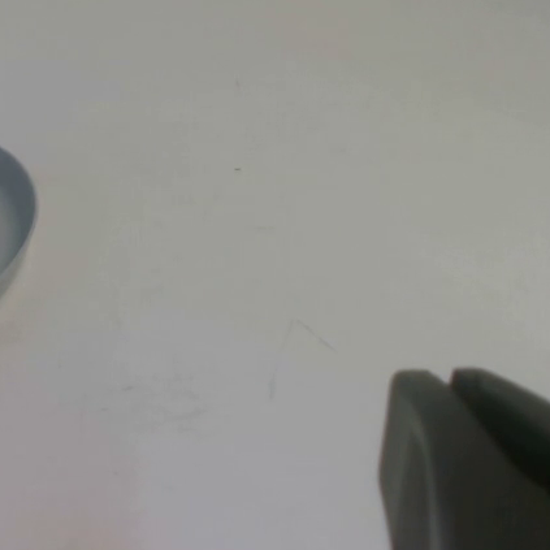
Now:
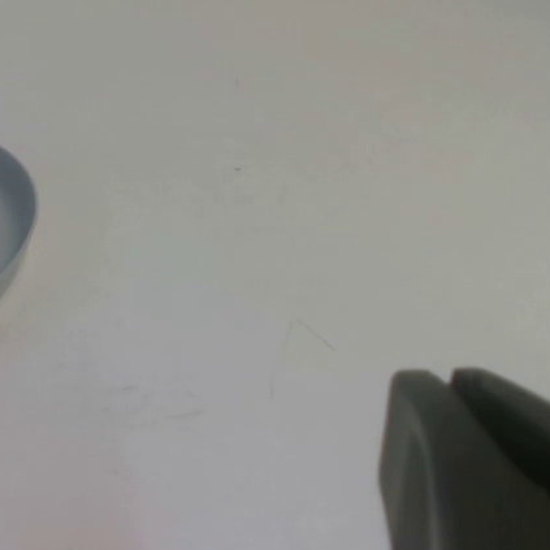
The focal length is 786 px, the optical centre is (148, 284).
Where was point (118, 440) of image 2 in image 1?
[119, 440]
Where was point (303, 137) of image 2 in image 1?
[302, 137]
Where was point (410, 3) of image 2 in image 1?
[408, 3]
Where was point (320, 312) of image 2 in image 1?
[320, 312]
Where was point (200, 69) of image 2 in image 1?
[200, 70]
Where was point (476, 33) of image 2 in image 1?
[475, 33]
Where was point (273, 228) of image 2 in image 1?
[273, 228]
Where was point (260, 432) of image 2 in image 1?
[261, 432]
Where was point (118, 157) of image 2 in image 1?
[118, 158]
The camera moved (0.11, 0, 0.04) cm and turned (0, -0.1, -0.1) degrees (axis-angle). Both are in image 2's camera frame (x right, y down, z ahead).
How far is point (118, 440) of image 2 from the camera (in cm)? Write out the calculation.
In image 1: (119, 440)
Lens distortion: small
Without the rotation = (119, 440) rotated by (0, 0.1, 0.1) degrees = (120, 440)
Shift in x = 120 - 118 = 2 px, too small to triangulate
Estimated depth ≈ 33.0 cm
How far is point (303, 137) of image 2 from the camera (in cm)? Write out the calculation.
In image 1: (302, 137)
Lens distortion: small
Without the rotation = (302, 137) rotated by (0, 0.1, 0.1) degrees = (304, 137)
Shift in x = 304 - 303 = 1 px, too small to triangulate
Estimated depth ≈ 51.5 cm
